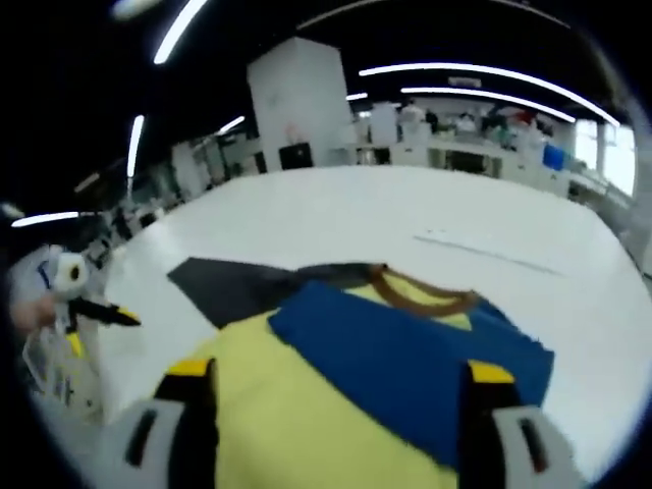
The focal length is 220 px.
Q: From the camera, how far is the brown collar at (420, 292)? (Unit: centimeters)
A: Somewhere near 23.2 cm.
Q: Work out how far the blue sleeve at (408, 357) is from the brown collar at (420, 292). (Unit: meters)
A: Roughly 0.087 m in a straight line.
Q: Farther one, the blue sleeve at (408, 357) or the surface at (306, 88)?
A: The surface at (306, 88) sits farther back.
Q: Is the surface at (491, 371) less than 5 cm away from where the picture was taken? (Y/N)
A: N
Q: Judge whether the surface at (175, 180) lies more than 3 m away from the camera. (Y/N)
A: Y
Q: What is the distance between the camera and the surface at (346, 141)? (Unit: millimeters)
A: Somewhere near 2241 mm.
